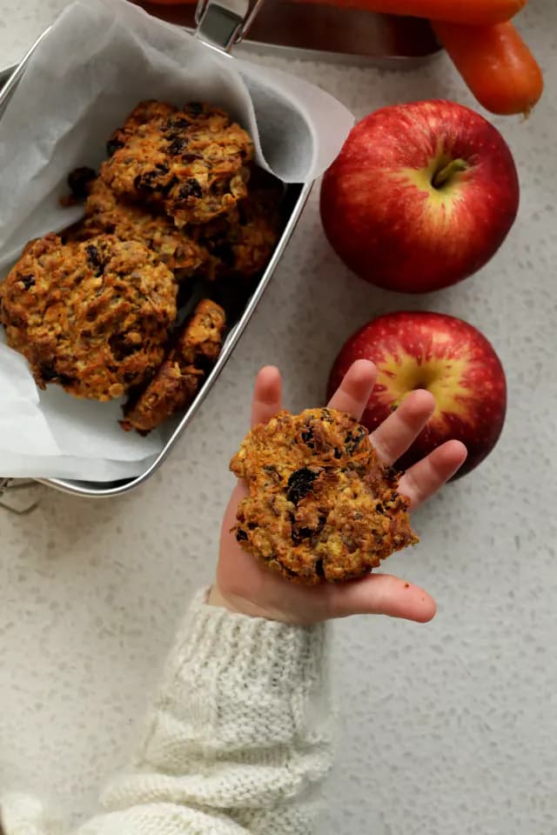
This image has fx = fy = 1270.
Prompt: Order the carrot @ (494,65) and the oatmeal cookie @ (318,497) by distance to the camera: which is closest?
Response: oatmeal cookie

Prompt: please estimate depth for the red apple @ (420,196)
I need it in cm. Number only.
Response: 48.1

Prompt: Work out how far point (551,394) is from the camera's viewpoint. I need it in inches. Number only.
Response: 21.2

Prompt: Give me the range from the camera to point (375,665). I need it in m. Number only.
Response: 0.525

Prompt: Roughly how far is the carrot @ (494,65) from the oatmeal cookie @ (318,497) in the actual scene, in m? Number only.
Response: 0.196

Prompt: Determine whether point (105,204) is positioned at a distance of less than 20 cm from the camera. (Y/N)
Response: N

